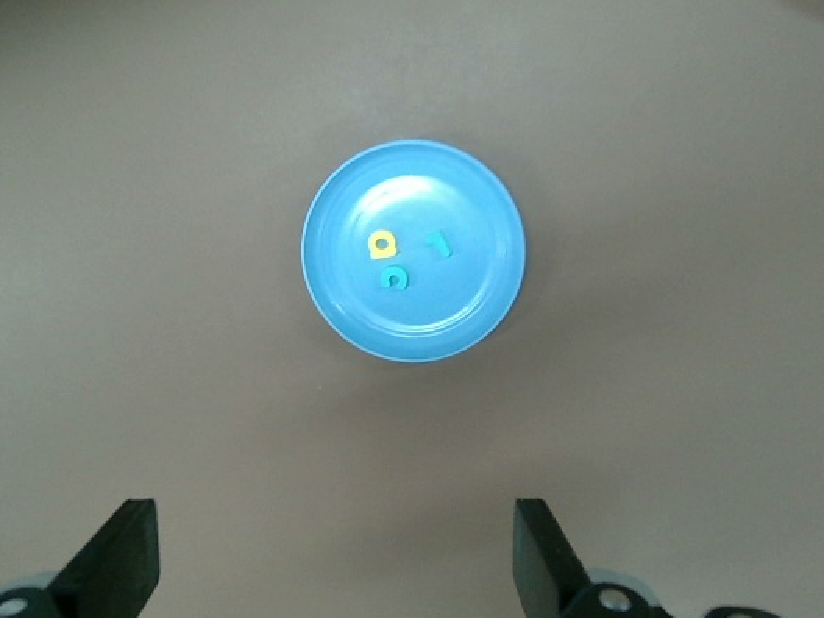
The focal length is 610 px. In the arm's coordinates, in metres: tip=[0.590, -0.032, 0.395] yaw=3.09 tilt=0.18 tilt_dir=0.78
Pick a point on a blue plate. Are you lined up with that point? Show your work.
Blue plate: pixel (414, 230)
Where the gripper would land: (419, 253)
Gap right in the picture ≈ -0.005 m
Gap up in the picture ≈ 0.021 m
Picture right, in the arm's axes = (cos(yaw), sin(yaw)) = (cos(3.09), sin(3.09)) = (-0.999, 0.052)
Picture up, in the arm's axes = (-sin(yaw), cos(yaw)) = (-0.052, -0.999)
Move = gap right * picture right + gap up * picture up = -0.005 * (-0.999, 0.052) + 0.021 * (-0.052, -0.999) = (0.004, -0.021) m
New position = tip + move = (0.590, -0.032) + (0.004, -0.021) = (0.594, -0.053) m
Distance to move = sqrt(0.004^2 + (-0.021)^2) = 0.021 m
Lined up (within 0.02 m)? 0.021 >= 0.02, so no
